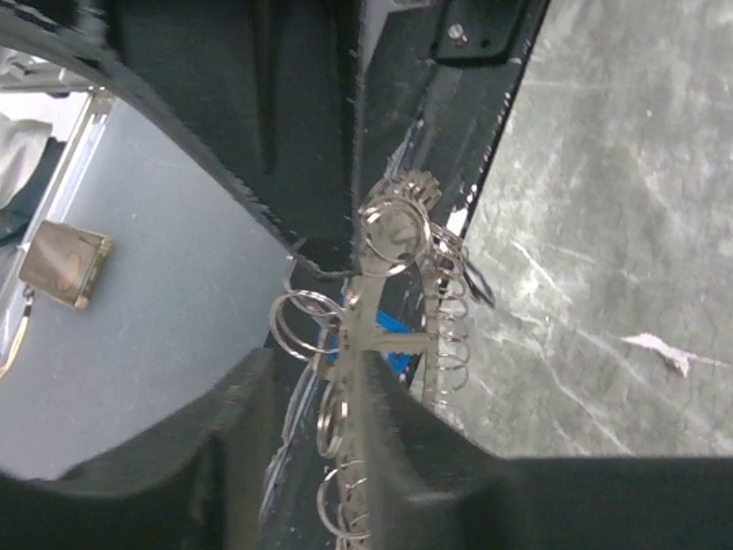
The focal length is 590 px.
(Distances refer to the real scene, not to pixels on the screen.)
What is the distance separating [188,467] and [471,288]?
0.279 meters

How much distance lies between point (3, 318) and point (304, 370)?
47.1 cm

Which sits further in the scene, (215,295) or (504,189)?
(215,295)

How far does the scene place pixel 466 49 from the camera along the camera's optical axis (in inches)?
15.88

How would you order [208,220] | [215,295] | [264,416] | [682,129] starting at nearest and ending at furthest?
[264,416], [682,129], [215,295], [208,220]

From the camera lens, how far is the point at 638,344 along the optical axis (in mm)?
289

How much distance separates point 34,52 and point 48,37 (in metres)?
0.028

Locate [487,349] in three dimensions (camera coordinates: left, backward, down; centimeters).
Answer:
(-6.7, -33.0, 4.2)

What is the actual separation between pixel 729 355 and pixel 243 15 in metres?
0.249

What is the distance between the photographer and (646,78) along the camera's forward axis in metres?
0.335

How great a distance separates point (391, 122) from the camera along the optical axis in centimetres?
42.3

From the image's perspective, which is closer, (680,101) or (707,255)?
(707,255)

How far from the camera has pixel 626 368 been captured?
28.8 centimetres

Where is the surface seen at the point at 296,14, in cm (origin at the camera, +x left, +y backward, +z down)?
(1.7, -14.2, -6.3)

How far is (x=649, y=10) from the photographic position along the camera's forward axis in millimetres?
348

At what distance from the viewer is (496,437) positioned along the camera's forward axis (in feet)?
1.019

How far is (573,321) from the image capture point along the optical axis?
0.310m

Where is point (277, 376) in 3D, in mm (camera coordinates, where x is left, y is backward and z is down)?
(62, -407, 71)

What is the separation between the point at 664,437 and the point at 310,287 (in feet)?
0.771

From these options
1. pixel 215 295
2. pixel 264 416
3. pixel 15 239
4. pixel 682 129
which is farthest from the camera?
pixel 15 239

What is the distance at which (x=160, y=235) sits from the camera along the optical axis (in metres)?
0.538

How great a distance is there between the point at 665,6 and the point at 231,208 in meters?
0.333

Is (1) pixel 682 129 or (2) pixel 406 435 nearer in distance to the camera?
(2) pixel 406 435
